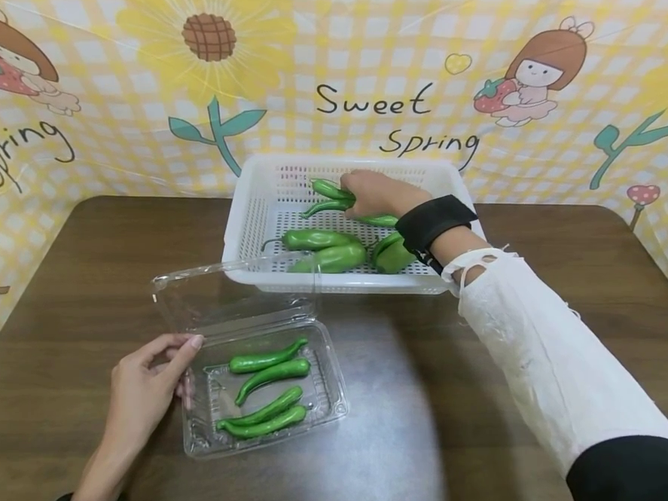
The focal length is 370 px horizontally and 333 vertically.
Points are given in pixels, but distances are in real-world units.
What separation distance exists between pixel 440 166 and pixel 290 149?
0.821 feet

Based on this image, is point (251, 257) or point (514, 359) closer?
point (514, 359)

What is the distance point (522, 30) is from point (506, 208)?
363 millimetres

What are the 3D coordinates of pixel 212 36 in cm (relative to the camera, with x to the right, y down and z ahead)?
(-13.3, -26.1, 39.6)

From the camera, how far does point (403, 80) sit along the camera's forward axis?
18.40 inches

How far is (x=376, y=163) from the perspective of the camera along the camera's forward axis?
0.624 meters

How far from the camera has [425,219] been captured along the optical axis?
1.301 ft

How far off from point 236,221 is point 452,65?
35.3 cm

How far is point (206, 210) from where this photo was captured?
65.7 centimetres

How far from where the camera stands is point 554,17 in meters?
0.410

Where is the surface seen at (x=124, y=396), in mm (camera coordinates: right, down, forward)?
(-203, 158, 361)

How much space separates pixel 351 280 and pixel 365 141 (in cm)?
27.2

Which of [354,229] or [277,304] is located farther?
[354,229]

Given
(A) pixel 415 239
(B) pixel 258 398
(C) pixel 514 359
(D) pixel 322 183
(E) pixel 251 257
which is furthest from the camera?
(D) pixel 322 183

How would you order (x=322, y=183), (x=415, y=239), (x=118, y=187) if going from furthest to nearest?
(x=118, y=187)
(x=322, y=183)
(x=415, y=239)

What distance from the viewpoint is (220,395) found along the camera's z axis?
453 millimetres

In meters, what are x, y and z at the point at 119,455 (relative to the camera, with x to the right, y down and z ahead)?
(-0.195, 0.207, 0.338)

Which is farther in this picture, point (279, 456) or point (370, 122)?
point (370, 122)

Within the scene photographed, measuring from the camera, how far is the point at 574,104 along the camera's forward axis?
507 mm

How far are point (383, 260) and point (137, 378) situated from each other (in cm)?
35.3

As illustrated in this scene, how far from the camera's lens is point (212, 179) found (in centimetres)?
61.9

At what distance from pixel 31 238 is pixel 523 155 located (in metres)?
0.770

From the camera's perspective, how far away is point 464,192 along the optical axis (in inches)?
22.66
